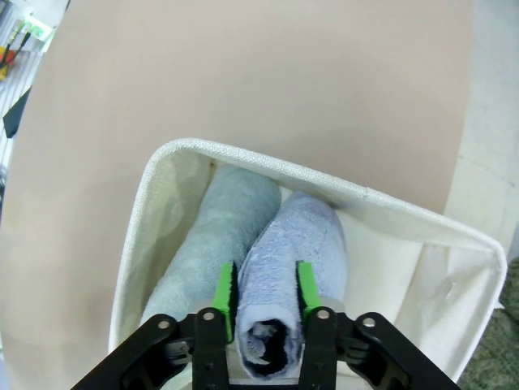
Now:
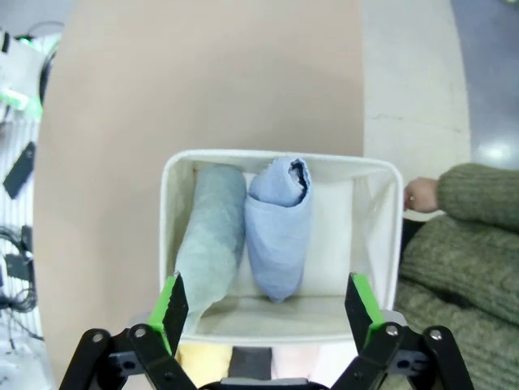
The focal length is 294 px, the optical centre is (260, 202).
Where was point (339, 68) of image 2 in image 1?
[441, 81]
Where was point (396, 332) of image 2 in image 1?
on the gripper
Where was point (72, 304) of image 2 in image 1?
[31, 283]
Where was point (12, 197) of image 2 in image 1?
[8, 136]
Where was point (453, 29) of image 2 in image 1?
out of view
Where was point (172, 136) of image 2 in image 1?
[195, 109]
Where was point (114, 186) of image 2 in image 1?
[105, 157]
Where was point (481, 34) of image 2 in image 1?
out of view
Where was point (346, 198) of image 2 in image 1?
[408, 259]
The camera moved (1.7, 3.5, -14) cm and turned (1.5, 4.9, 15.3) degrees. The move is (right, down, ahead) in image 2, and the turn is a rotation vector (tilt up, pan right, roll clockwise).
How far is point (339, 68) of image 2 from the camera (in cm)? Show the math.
Same point in image 1: (441, 81)
Lens distortion: too large to triangulate
Estimated depth ≈ 45.8 cm
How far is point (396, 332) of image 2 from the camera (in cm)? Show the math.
Same point in image 1: it moves with the camera, so can't triangulate
Estimated depth ≈ 8.8 cm
